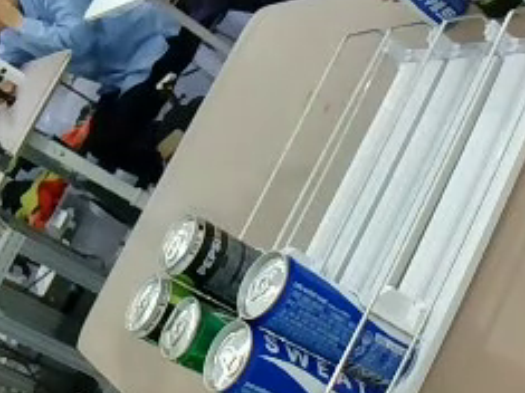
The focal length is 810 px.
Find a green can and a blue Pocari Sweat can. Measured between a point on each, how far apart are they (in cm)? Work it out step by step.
Green can: at (193, 324), depth ≈ 60.4 cm
Blue Pocari Sweat can: at (287, 298), depth ≈ 53.1 cm
Gap across the image ≈ 7.1 cm
Depth gap = 60.4 − 53.1 = 7.3 cm
Total distance = √(gap across the image² + depth gap²) = √(7.1² + 7.3²) = 10.2 cm
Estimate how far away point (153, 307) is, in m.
0.662
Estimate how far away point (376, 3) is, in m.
0.927
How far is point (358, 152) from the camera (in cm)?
79.3
